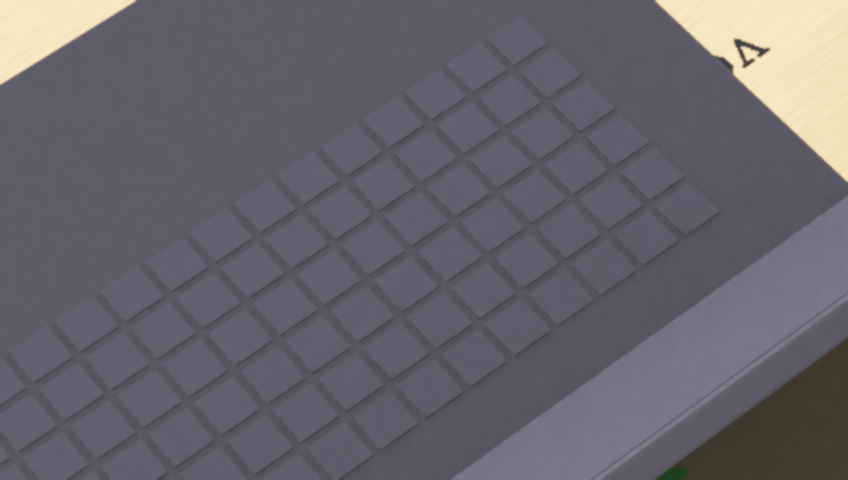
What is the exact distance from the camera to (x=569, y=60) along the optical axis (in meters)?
0.98

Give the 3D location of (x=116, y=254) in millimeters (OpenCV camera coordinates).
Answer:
(-108, 5, 942)

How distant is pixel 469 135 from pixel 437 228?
4.1 centimetres

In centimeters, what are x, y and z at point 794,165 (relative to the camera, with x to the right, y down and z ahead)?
(13.1, -2.6, 95.0)

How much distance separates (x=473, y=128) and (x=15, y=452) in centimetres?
20.0

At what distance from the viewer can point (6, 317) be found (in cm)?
93.0

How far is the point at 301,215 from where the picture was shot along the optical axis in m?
0.95

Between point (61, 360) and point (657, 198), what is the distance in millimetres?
215

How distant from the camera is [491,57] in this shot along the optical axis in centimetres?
98.0

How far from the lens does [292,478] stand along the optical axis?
891 mm

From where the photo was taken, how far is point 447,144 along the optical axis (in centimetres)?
96.1

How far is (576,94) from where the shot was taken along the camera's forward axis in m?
0.97

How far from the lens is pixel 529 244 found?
0.94 m

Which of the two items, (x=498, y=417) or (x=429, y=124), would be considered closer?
(x=498, y=417)

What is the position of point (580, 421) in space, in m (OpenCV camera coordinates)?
(0.047, 0.055, 0.811)

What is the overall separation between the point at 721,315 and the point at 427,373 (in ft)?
0.39

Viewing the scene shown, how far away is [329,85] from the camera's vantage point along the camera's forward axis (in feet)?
3.21

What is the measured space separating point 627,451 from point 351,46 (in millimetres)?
331

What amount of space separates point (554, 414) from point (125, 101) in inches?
8.37
